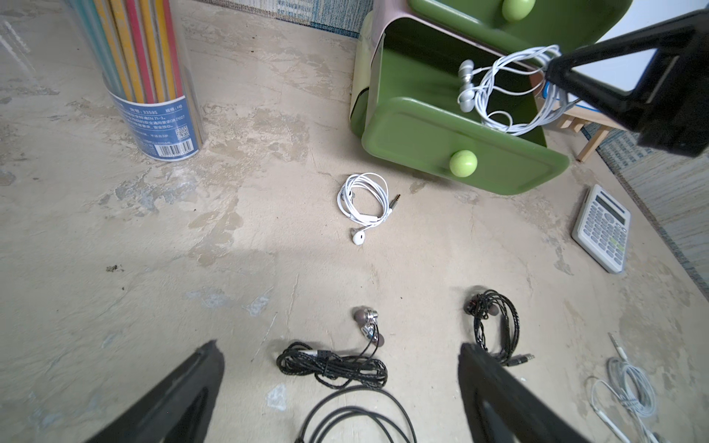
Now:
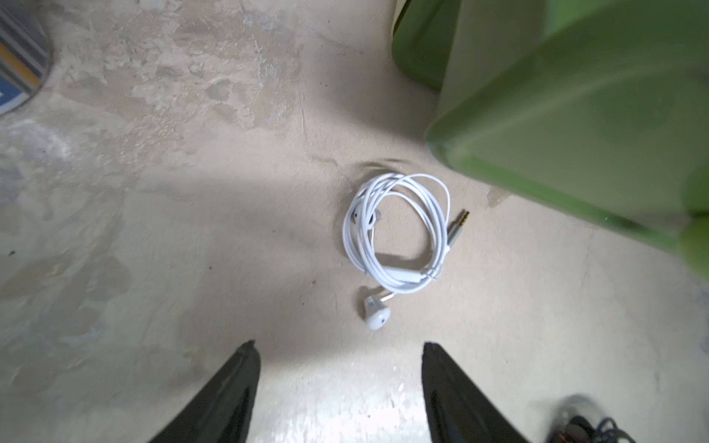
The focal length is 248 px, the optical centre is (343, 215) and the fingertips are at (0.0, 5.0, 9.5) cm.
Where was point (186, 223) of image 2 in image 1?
[265, 199]
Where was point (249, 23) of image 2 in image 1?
[284, 120]
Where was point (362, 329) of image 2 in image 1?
[352, 246]
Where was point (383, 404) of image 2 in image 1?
[367, 282]
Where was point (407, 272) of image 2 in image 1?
[371, 216]
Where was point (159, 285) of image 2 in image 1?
[255, 224]
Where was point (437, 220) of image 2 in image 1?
[383, 197]
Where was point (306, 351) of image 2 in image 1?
[326, 255]
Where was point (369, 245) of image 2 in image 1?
[351, 203]
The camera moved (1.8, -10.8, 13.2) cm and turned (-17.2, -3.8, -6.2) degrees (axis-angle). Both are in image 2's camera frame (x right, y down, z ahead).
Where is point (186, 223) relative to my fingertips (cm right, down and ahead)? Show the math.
Match in image 1: (265, 199)
Lens distortion: small
With the camera's turn undone = (265, 199) rotated by (17.2, 3.8, 6.2) degrees = (284, 113)
Shift in y = 113 - 223 = -110 px
Pixels from centre = 113 - 215 = -102 px
Depth = (focal length * move down - pixels from centre * move ahead) / shift = (248 * (-10.8) - (-102) * 13.2) / (-110) = (-2678.4 - (-1346.4)) / (-110) = -1332 / (-110) = 12.1 cm
Right of the camera = (x - centre x) * depth / focal length = (186 - 343) * 12.1 / 248 = -7.7 cm
Down from the camera = (y - centre y) * depth / focal length = (223 - 215) * 12.1 / 248 = 0.4 cm
Offset = (right, down, depth) - fingertips = (-7.7, 0.4, 12.1) - (0.0, 5.0, 9.5) = (-7.7, -4.6, 2.6) cm
Would the fingertips close on that exact spot? no
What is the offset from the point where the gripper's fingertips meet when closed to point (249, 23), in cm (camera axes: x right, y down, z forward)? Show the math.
Match in image 1: (284, 120)
Lens distortion: small
With the camera's turn undone = (284, 120) rotated by (17.2, 3.8, 6.2) degrees = (309, 16)
Shift in x = 309 - 249 = 60 px
Pixels from centre = 309 - 343 = -34 px
Depth = (focal length * move right - pixels from centre * move ahead) / shift = (248 * 1.8 - (-34) * 13.2) / 60 = (446.4 - (-448.8)) / 60 = 895.2 / 60 = 14.9 cm
Right of the camera: about -5.7 cm
Down from the camera: about -10.8 cm
Offset = (right, down, depth) - fingertips = (-5.7, -10.8, 14.9) - (0.0, 5.0, 9.5) = (-5.7, -15.8, 5.4) cm
Would the fingertips close on that exact spot? no
